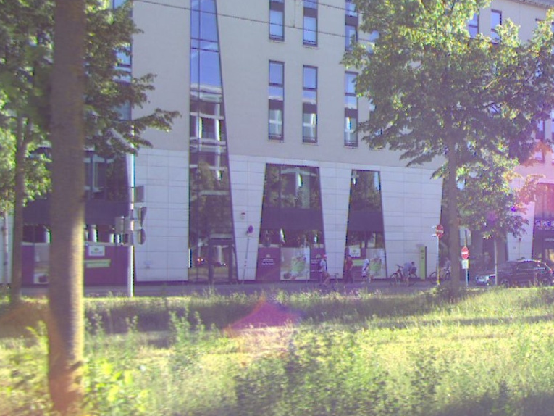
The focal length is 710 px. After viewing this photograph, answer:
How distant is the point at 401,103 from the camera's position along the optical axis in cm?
2006

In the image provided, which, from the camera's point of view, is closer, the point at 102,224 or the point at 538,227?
the point at 102,224

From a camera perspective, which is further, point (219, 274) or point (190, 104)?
point (190, 104)

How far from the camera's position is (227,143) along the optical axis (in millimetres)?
42877

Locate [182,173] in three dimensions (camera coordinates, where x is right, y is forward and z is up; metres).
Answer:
(-4.99, 41.98, 1.79)

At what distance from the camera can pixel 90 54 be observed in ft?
51.2

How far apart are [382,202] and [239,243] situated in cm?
963

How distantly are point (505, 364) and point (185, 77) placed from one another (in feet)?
123

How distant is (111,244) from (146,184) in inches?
141

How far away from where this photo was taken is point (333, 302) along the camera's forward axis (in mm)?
16040

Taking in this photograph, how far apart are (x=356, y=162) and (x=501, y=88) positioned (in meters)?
25.6

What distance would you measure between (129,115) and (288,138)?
27766 millimetres

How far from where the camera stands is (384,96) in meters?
20.4

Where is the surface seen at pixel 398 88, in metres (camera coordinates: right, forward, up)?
(3.63, 21.28, 3.47)

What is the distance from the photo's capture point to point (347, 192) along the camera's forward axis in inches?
1780

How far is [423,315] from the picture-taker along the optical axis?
13972mm

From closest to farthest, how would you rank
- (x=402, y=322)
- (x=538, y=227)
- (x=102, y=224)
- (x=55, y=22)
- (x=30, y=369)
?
(x=55, y=22), (x=30, y=369), (x=402, y=322), (x=102, y=224), (x=538, y=227)

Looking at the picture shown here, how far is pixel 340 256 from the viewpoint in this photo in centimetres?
4469

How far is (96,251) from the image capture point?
40.6 m

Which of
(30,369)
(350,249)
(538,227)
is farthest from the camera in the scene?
(538,227)

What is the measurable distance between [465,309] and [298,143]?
96.2 ft

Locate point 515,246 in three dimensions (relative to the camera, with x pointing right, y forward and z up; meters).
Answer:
(16.91, 48.81, -2.61)

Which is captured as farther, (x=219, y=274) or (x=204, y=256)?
(x=204, y=256)
